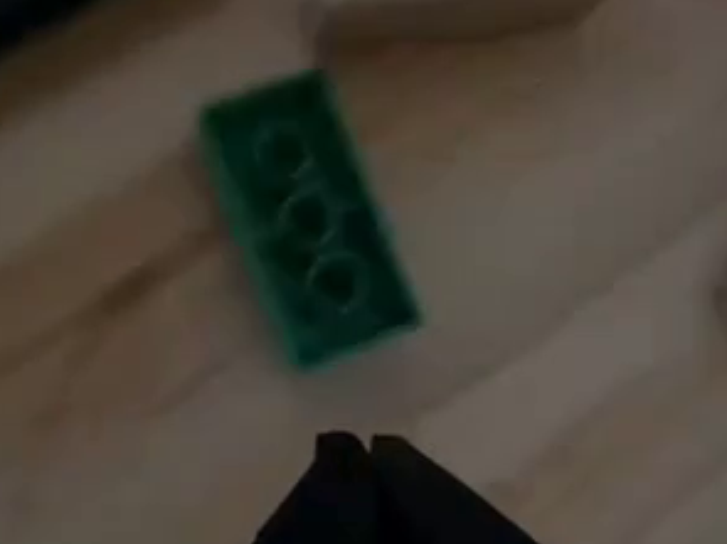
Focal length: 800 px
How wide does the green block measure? 3.1 cm
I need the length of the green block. 6.3 cm
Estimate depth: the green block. 18.0 cm
